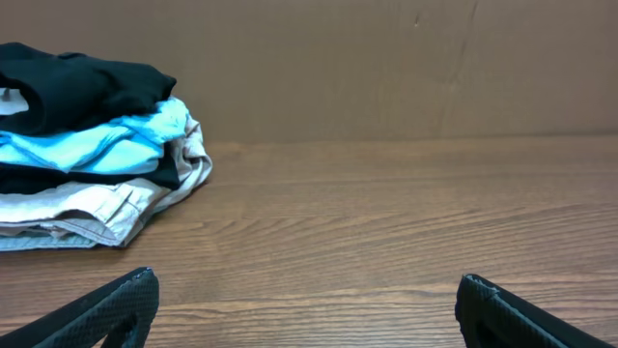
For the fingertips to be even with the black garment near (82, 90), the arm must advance 243 millimeters.
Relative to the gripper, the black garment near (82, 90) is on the left.
